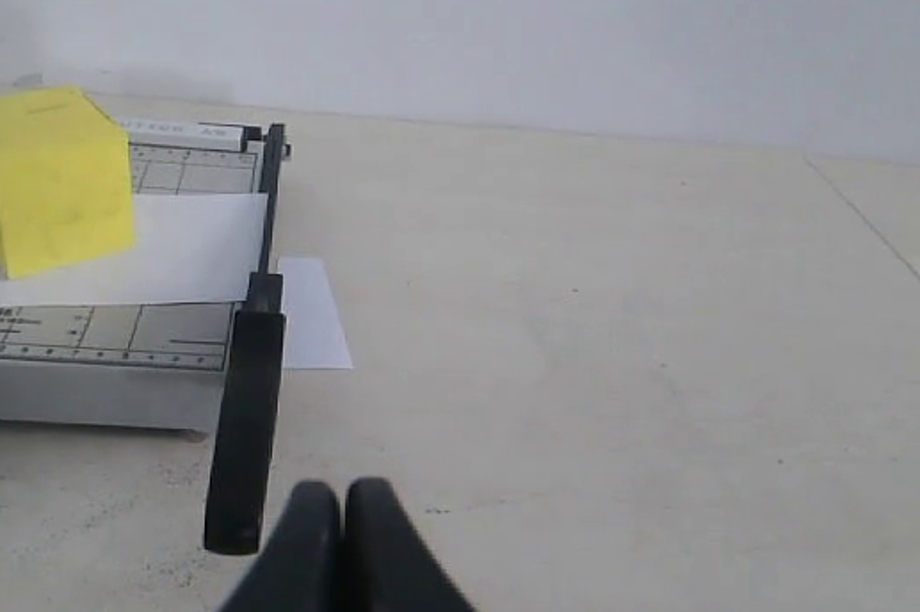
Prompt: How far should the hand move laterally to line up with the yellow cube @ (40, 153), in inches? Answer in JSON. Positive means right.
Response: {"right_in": -5.0}

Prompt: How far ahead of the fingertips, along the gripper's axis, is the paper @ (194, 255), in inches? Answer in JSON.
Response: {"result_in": 12.2}

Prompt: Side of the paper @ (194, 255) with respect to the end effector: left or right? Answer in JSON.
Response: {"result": "left"}

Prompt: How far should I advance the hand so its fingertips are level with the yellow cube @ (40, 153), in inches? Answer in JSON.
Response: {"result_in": 10.7}

